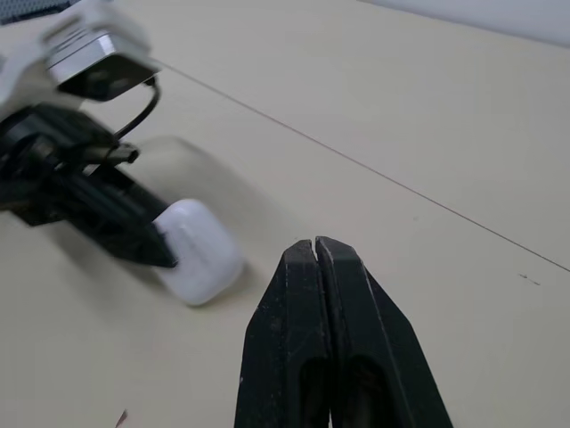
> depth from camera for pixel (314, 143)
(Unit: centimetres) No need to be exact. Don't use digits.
Thirty-two centimetres.
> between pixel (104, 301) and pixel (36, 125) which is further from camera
Pixel (104, 301).
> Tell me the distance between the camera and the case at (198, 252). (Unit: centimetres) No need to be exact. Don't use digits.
Nineteen centimetres.
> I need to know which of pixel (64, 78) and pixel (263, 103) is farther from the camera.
Pixel (263, 103).
